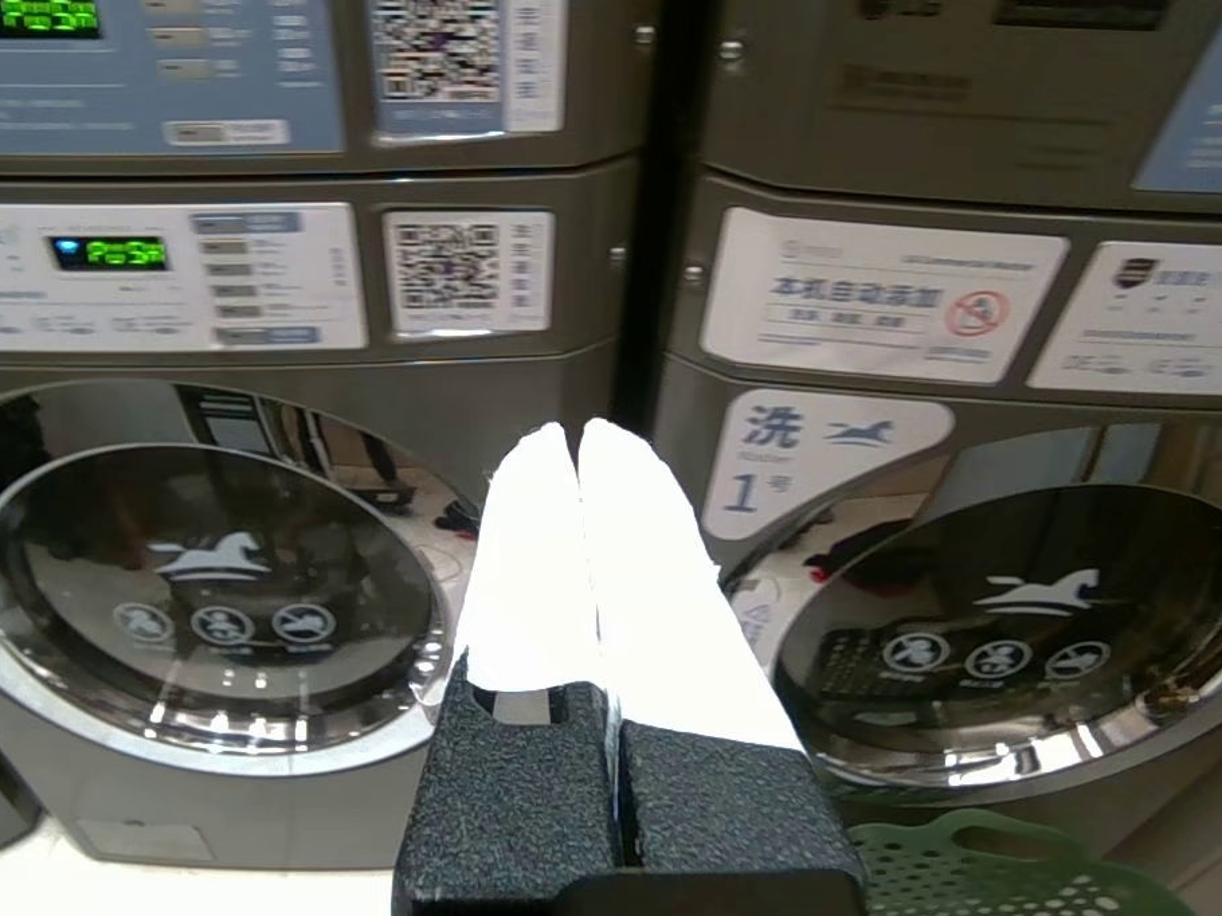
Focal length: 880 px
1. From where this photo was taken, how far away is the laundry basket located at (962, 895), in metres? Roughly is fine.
0.98 metres
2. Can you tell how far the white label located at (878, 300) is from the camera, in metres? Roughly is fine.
0.54 metres
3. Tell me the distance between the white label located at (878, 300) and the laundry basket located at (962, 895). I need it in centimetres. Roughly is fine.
78 centimetres
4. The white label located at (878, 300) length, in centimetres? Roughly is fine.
19 centimetres
